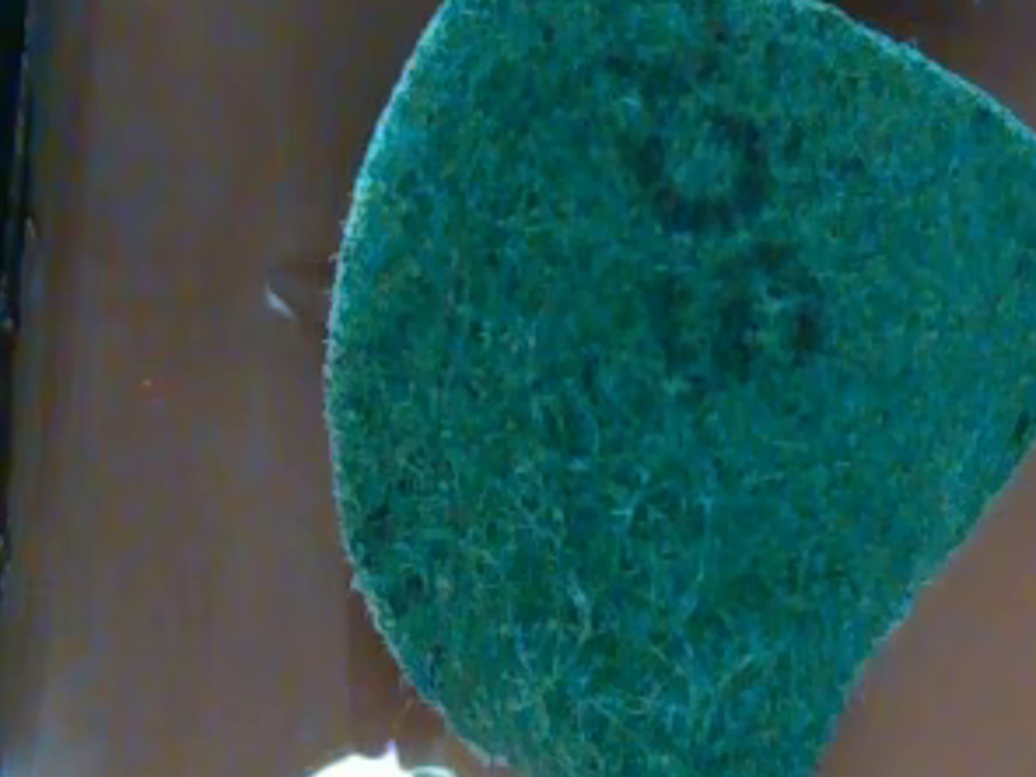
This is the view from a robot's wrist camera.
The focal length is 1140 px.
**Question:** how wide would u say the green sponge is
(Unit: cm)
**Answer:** 4.4

